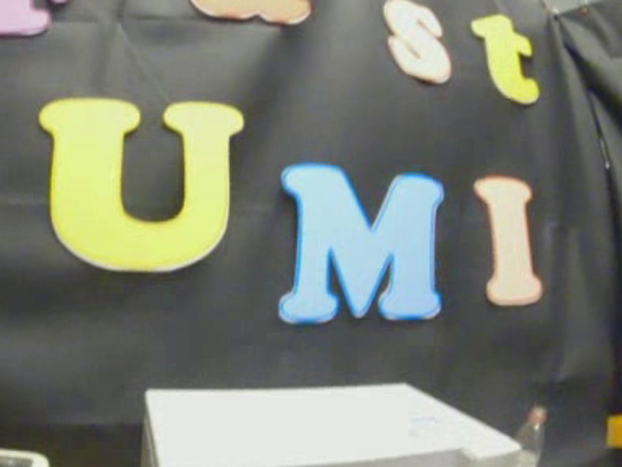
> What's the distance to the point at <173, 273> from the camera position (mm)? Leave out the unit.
854
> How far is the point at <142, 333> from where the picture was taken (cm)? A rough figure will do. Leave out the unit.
81
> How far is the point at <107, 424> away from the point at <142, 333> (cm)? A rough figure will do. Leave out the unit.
19
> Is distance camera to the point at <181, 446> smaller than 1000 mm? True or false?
True
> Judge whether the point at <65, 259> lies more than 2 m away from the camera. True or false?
False
